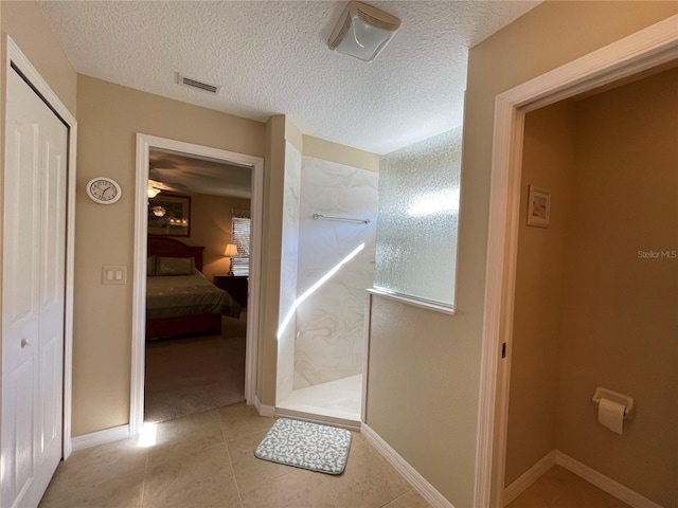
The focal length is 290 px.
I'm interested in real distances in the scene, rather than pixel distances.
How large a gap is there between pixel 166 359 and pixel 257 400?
4.99 feet

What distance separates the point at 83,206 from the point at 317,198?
1.66 meters

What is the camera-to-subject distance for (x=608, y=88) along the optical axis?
165 centimetres

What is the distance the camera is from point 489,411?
4.25 feet

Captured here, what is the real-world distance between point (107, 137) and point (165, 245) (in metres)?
3.88

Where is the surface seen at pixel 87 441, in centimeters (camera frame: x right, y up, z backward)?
(-163, -122, -186)

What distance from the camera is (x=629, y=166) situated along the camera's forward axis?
163 centimetres

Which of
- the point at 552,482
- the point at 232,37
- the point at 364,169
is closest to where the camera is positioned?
the point at 232,37

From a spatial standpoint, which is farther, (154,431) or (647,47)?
(154,431)

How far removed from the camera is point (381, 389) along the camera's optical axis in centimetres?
199

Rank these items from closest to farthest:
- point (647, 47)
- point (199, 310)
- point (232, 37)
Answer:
point (647, 47) < point (232, 37) < point (199, 310)

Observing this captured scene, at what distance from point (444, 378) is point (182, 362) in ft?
9.41

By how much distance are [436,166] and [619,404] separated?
1.74 m

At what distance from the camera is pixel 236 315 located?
4.11 m

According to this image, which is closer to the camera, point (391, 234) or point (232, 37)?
point (232, 37)

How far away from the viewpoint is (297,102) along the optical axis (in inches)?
79.3

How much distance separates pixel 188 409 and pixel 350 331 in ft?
5.08

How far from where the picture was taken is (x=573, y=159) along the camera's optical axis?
5.97 feet

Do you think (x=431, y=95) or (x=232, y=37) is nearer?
(x=232, y=37)

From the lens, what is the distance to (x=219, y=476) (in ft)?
5.46

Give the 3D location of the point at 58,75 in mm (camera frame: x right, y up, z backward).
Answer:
(-1480, 943, -1509)

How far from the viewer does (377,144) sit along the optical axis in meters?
2.69

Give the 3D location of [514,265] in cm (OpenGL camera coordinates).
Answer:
(79, -5, -129)
